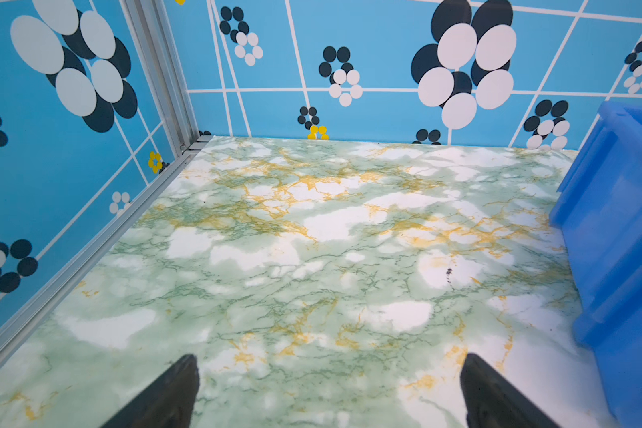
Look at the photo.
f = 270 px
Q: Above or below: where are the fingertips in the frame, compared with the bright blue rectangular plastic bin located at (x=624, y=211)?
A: below
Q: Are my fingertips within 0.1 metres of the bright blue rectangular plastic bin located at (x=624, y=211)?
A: no
